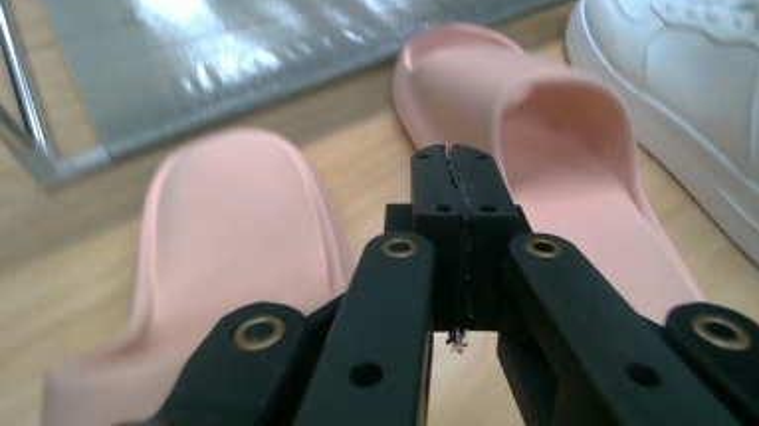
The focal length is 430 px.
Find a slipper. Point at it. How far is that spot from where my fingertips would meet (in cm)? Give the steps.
Where the fingertips would meet: pixel (439, 169), depth ~ 10.8 cm
Slipper: pixel (488, 98), depth ~ 20.0 cm
Ahead = object depth - fingertip depth = 20.0 - 10.8 = 9.2 cm
Right of the fingertips ~ 2.7 cm
Down from the fingertips ~ -3.7 cm
Distance = sqrt(ahead**2 + right**2 + down**2) = sqrt(9.2**2 + 2.7**2 + (-3.7)**2) = 10.3 cm
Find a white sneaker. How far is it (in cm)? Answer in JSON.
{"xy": [718, 64], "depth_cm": 24.6}
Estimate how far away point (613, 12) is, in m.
0.309
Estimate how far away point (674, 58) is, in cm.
26.8
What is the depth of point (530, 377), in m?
0.073
